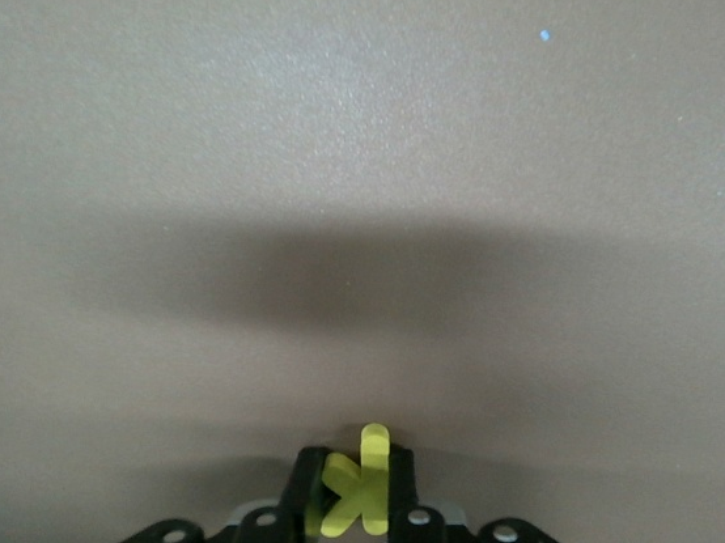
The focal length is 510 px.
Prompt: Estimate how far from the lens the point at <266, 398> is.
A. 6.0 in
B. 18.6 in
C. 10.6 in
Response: A

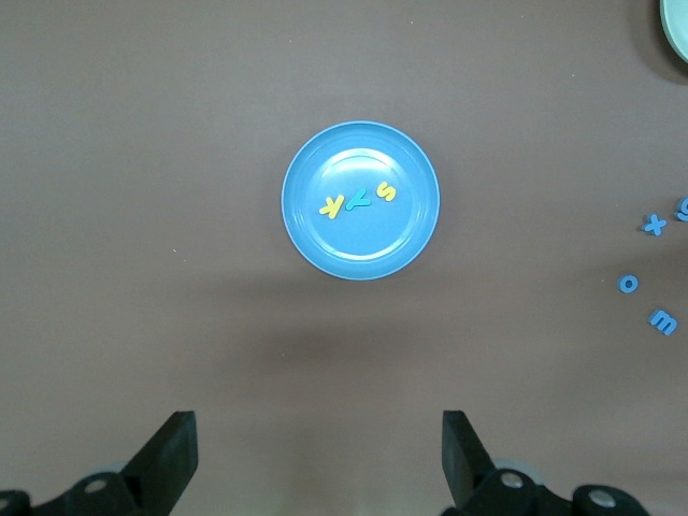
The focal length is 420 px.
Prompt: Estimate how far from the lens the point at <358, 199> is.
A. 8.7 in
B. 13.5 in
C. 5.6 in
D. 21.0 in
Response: D

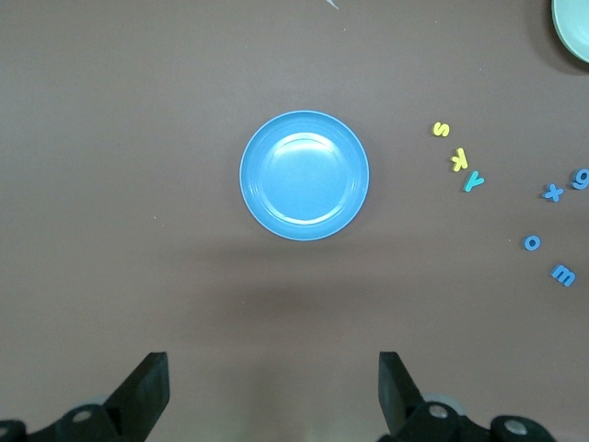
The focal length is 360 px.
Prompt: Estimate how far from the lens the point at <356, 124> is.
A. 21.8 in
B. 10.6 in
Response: A

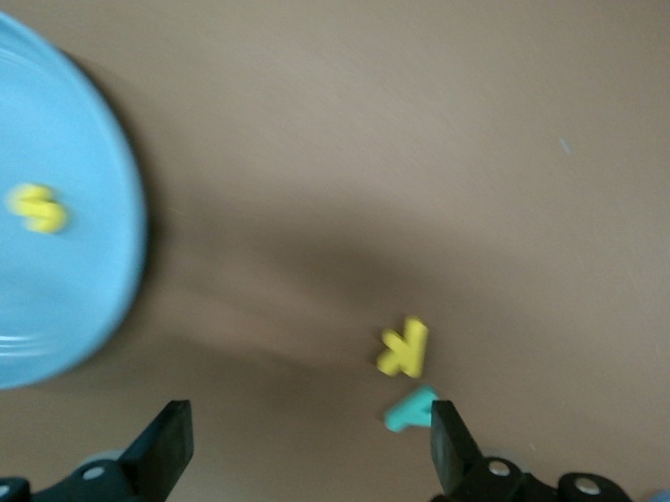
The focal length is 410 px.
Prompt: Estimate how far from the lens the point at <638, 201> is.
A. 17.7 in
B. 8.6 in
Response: B

